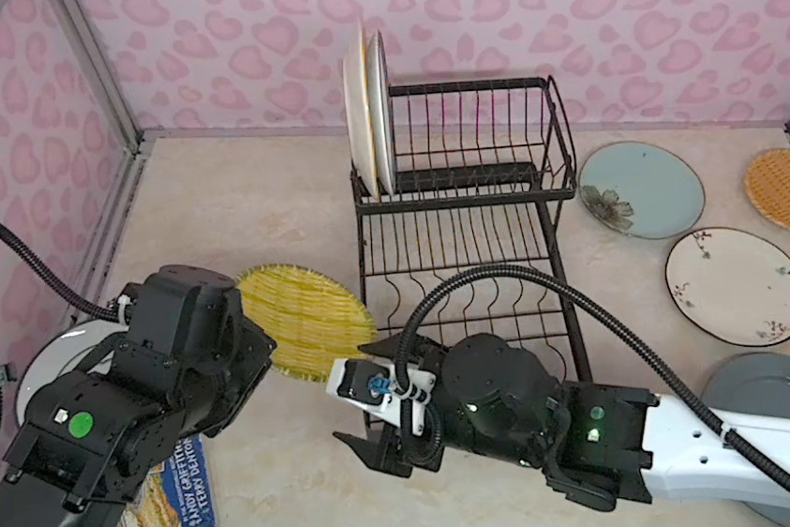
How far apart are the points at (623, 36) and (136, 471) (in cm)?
94.3
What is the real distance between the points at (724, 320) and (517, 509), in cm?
38.9
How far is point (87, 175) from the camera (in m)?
1.143
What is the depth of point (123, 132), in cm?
122.9
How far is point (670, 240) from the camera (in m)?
1.064
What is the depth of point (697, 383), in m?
0.927
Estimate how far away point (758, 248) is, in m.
1.060
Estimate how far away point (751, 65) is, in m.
1.172
